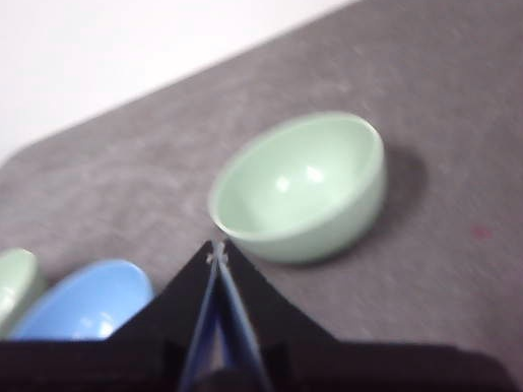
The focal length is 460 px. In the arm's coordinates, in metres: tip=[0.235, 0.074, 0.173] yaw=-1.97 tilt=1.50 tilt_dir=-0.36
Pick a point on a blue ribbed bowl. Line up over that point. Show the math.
Blue ribbed bowl: pixel (84, 302)
Going straight down, the gripper lands: below the image
Gap right in the image: about -0.182 m
Gap up in the image: about 0.183 m
Image right, in the arm's axes = (cos(yaw), sin(yaw)) = (cos(-1.97), sin(-1.97)) = (-0.389, -0.921)
Image up, in the arm's axes = (-sin(yaw), cos(yaw)) = (0.921, -0.389)
Move = gap right * image right + gap up * image up = -0.182 * (-0.389, -0.921) + 0.183 * (0.921, -0.389) = (0.239, 0.096) m
Target = tip + move = (0.235, 0.074) + (0.239, 0.096) = (0.474, 0.170) m
Distance to move = sqrt(0.239^2 + 0.096^2) = 0.258 m
Lined up before moving (within 0.02 m)? 0.258 >= 0.02, so no
